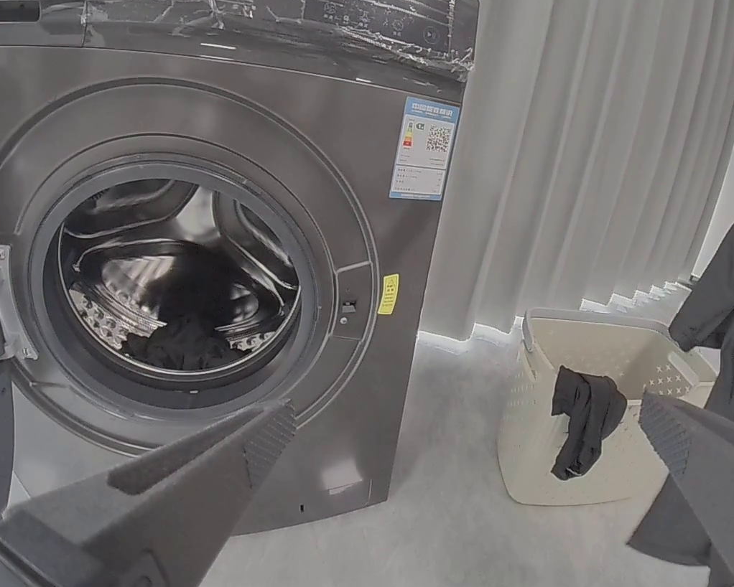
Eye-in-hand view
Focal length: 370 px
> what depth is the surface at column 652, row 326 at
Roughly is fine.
about 71 cm
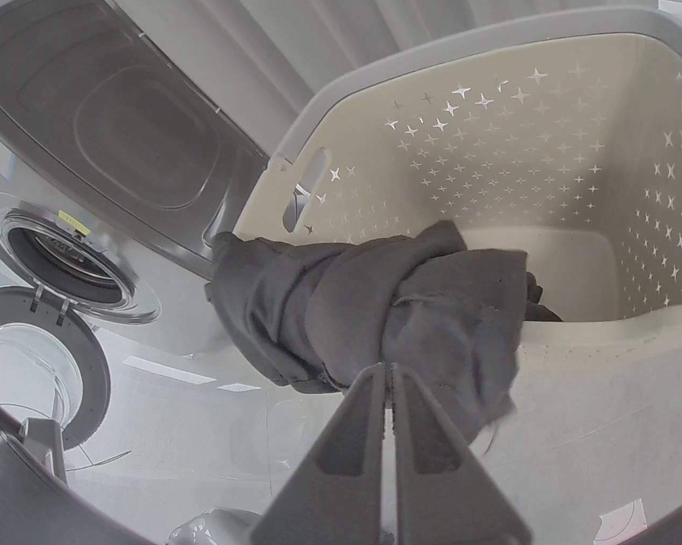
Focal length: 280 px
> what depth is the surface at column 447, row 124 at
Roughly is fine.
about 28 cm
